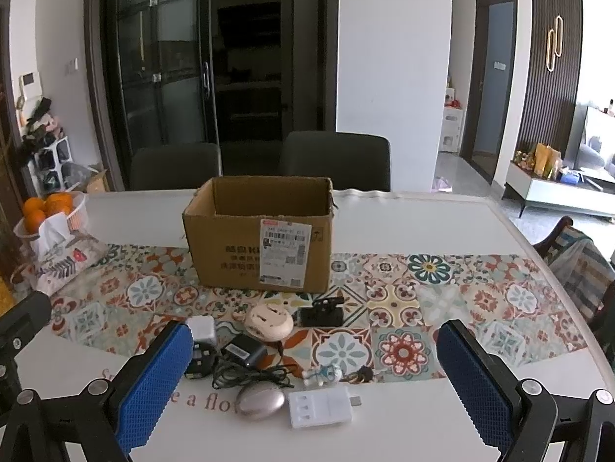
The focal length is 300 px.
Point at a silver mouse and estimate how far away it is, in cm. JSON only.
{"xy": [260, 402], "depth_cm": 32.4}
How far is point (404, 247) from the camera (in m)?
0.637
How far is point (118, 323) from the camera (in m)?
0.441
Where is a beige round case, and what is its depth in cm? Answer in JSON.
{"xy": [269, 321], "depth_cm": 42.2}
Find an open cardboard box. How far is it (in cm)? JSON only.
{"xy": [264, 238], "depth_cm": 45.4}
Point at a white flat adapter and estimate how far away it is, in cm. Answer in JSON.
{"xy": [321, 406], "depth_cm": 33.3}
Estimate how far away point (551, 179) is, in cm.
203.0
